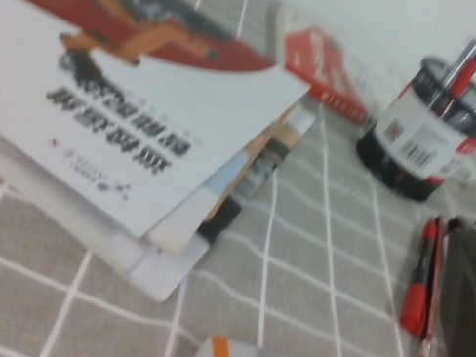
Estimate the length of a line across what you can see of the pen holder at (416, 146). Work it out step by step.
Physical size ≈ 12.0 cm
Edge pixels: (390, 187), (473, 82)
Size in the image = √((473 − 390)² + (187 − 82)²) = 134 px
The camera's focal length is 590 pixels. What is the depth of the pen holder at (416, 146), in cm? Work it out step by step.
Depth = focal length × physical size / size in the image = 590 × 12.0 / 134 = 52.8 cm
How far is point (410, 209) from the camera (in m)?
0.511
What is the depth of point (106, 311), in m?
0.267
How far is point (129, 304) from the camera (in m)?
0.276
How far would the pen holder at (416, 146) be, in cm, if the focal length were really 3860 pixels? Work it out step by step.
Depth = focal length × physical size / size in the image = 3860 × 12.0 / 134 = 345.7 cm
